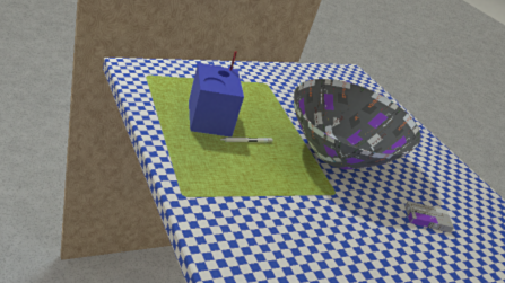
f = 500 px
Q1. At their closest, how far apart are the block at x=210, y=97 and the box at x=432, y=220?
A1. ~29.6 cm

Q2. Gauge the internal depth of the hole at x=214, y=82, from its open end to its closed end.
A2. ~0.4 cm

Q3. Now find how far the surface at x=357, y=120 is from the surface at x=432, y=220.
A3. ~22.9 cm

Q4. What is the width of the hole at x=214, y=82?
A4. ~3.5 cm

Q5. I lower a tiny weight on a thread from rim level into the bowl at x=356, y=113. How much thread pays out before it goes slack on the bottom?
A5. ~7.9 cm

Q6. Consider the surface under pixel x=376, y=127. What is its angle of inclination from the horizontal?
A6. ~51°

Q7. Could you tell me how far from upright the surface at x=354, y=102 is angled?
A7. ~34°

